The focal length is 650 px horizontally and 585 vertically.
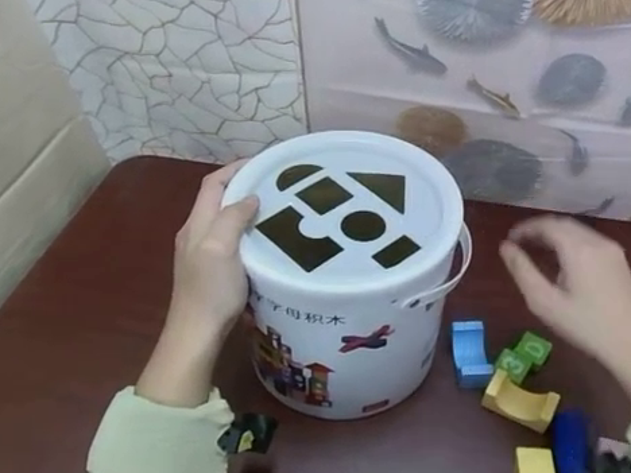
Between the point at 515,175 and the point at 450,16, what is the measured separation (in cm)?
23.8

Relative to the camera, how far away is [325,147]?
0.535m

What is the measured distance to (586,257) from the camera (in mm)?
445

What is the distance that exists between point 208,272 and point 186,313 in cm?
3.3

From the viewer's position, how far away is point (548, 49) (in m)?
0.554

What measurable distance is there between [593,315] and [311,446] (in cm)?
28.8

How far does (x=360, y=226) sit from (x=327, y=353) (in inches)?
4.25

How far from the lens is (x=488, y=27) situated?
0.550 m

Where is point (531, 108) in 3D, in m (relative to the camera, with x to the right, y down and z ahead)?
(0.213, -0.140, 0.615)

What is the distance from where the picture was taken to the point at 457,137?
0.689m

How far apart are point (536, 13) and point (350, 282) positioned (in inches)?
12.01

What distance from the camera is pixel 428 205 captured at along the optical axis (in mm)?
491

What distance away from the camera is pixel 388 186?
20.10 inches

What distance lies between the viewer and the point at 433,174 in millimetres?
506

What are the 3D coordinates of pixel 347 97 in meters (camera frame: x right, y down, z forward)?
(0.034, -0.164, 0.684)

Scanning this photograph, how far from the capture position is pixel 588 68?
1.843 ft

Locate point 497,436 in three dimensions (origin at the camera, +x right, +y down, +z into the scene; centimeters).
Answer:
(16.2, 19.6, 58.4)
